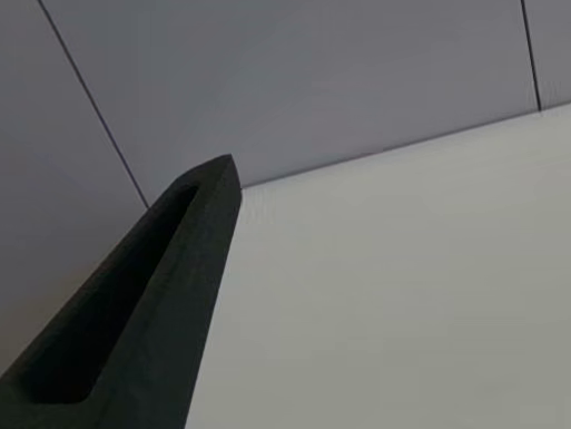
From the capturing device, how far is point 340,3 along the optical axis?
645mm

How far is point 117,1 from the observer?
2.164 feet

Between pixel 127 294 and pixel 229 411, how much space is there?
16.14 inches

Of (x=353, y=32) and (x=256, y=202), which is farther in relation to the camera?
(x=256, y=202)

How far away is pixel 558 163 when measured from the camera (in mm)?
593

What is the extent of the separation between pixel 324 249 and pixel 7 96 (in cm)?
32.1

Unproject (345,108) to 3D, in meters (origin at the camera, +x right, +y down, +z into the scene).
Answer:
(0.060, -0.102, 0.699)

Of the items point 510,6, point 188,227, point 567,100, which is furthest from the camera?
point 567,100

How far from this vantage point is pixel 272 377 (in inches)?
19.84

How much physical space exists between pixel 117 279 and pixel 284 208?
59.2cm

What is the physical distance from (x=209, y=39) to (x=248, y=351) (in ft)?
0.953

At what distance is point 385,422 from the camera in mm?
430

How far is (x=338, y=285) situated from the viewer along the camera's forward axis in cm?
56.1

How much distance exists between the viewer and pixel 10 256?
80.6 cm

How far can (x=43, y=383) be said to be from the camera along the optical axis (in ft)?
0.284

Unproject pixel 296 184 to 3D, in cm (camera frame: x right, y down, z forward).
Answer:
(1.4, -2.9, 72.1)

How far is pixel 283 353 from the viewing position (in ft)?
1.703

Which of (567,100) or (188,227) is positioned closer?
(188,227)

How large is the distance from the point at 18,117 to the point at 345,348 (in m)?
0.398

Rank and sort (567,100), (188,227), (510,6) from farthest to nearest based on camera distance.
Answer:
1. (567,100)
2. (510,6)
3. (188,227)

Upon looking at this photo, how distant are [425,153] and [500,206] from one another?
0.133m

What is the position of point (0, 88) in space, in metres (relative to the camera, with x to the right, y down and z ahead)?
(-0.242, -0.111, 0.710)
